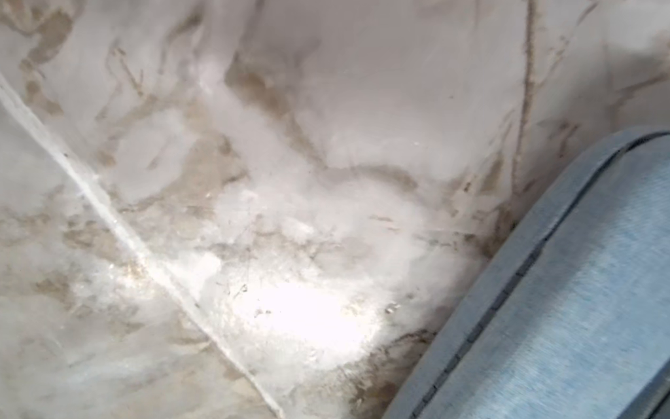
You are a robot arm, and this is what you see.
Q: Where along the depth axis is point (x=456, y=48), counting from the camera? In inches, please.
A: Roughly 5.4 inches
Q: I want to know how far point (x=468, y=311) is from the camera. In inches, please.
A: Roughly 6.1 inches
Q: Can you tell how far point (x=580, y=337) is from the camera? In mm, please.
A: Roughly 137 millimeters
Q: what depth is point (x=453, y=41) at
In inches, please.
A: Roughly 5.3 inches
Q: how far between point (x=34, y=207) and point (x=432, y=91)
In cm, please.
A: Roughly 13.1 centimeters
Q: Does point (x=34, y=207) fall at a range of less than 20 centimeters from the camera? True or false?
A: True
